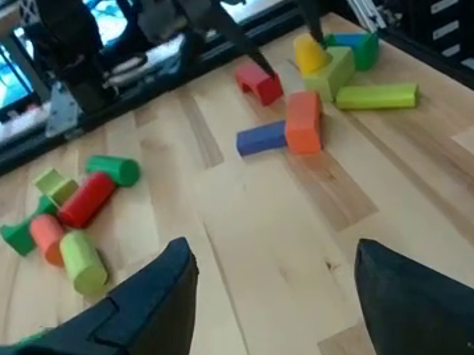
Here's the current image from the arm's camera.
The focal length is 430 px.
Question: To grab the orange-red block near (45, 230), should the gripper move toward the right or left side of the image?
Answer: Left

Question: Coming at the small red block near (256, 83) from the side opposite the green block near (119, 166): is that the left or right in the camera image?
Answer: Right

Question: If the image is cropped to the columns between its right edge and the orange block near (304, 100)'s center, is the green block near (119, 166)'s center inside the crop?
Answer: No

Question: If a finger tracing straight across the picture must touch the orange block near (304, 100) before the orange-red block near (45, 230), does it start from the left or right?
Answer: Right

